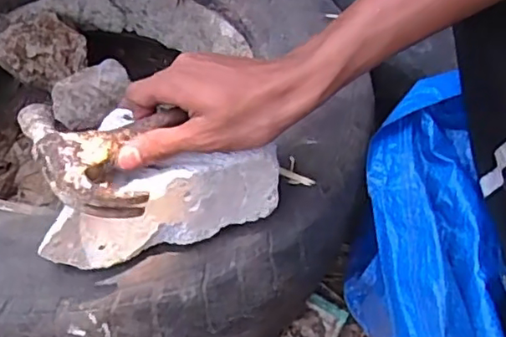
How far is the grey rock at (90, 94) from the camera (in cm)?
77.8
